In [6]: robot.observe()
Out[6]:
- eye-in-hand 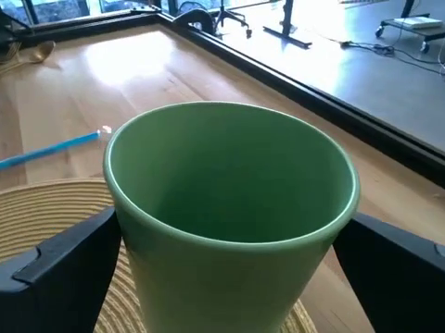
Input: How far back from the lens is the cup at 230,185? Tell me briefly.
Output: That's 13.8 cm.
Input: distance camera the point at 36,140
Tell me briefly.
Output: I'd say 33.3 cm.
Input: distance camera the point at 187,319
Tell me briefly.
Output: 8.7 cm, roughly.
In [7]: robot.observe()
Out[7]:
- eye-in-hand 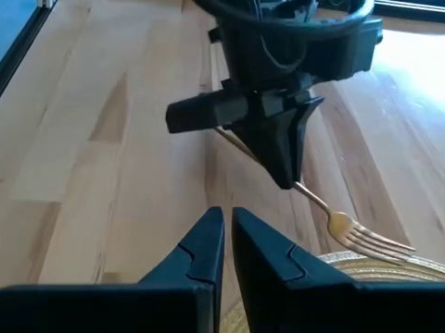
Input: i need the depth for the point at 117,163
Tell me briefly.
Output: It's about 28.0 cm away.
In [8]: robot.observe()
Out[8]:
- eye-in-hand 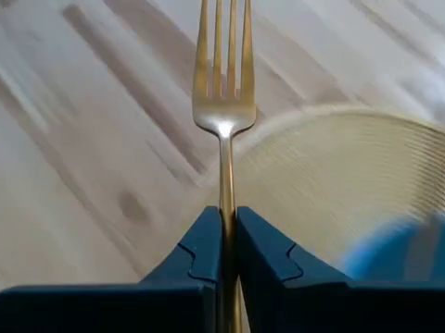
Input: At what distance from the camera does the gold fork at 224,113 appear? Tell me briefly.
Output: It's roughly 12.3 cm from the lens.
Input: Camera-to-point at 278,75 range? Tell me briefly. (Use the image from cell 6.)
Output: Its depth is about 42.6 cm.
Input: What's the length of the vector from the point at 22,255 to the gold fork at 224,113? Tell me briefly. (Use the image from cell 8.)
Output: roughly 22.2 cm
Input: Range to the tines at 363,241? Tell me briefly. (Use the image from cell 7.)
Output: Looks like 27.7 cm.
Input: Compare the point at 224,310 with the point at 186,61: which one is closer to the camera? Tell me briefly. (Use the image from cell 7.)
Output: The point at 224,310.
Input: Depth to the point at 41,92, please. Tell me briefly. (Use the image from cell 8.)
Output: Looks like 27.9 cm.
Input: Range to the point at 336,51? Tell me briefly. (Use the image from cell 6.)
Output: 294.2 cm.
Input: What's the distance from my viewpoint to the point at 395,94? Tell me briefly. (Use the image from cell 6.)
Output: It's 227.0 cm away.
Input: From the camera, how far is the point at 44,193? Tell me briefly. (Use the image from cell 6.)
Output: I'd estimate 26.4 cm.
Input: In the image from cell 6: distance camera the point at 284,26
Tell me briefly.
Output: It's 335.5 cm away.
